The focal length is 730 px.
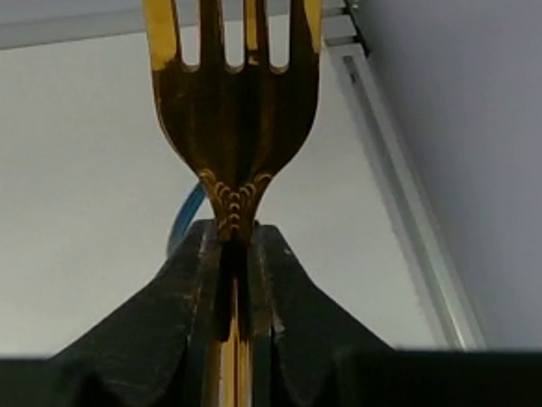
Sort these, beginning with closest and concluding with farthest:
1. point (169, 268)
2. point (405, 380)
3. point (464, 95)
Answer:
point (405, 380) < point (169, 268) < point (464, 95)

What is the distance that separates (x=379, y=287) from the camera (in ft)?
1.553

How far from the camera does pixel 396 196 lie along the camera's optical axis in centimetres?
52.6

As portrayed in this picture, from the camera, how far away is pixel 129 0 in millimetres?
540

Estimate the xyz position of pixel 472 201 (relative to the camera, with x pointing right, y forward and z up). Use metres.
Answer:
(0.134, 0.498, 0.002)

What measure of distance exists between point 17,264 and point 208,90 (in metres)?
0.347

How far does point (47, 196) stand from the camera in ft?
1.522

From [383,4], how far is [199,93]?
466mm

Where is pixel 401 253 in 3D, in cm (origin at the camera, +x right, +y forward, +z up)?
(8.5, 48.7, -3.2)

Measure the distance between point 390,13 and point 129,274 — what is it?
0.281 meters

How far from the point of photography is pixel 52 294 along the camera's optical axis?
43.9cm

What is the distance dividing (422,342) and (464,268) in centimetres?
7.8

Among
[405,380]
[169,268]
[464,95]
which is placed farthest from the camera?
[464,95]

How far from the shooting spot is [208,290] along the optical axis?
107mm

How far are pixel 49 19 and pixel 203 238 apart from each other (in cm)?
45.0

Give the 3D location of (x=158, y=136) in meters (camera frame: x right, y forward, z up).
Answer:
(-0.077, 0.494, 0.046)

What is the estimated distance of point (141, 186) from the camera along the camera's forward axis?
477 millimetres

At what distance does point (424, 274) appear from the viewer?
50.5 centimetres

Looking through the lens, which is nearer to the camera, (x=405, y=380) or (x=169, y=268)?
(x=405, y=380)

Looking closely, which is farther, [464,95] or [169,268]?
[464,95]

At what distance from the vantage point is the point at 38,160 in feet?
1.551

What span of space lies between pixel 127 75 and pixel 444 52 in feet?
0.724
